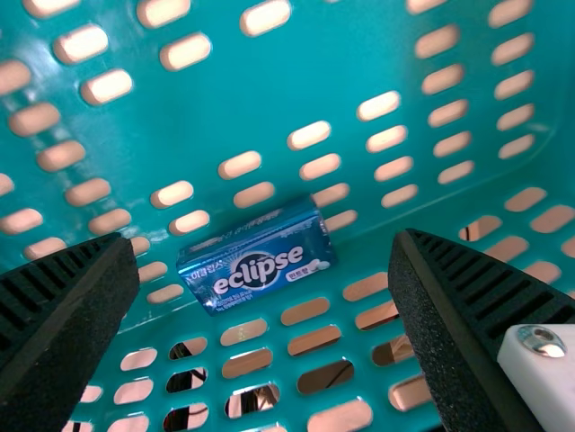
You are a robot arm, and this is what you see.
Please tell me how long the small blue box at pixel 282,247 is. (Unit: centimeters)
Approximately 7.6 cm.
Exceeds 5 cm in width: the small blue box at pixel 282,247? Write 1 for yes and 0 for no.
0
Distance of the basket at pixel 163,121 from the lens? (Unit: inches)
Estimated at 6.3 in.
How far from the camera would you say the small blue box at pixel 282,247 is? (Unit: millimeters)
The small blue box at pixel 282,247 sits about 176 mm away.
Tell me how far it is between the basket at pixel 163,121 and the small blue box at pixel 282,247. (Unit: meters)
Roughly 0.082 m.
